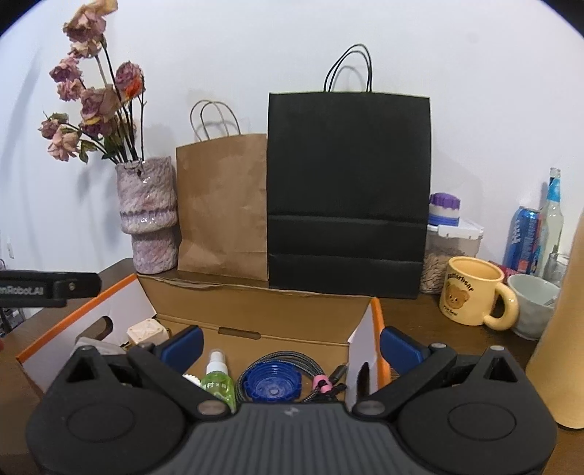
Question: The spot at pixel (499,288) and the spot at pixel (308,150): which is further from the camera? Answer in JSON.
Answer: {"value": "spot at pixel (308,150)"}

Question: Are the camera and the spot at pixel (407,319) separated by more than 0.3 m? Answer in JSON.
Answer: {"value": true}

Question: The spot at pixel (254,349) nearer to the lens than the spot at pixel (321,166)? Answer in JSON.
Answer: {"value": true}

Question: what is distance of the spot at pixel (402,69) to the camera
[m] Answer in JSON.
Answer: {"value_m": 0.388}

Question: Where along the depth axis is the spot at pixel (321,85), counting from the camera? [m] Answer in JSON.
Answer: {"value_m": 0.431}

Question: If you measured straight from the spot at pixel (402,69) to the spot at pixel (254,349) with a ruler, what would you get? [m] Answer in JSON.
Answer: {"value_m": 0.542}

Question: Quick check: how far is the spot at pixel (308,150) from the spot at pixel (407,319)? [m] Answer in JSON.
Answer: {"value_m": 0.291}

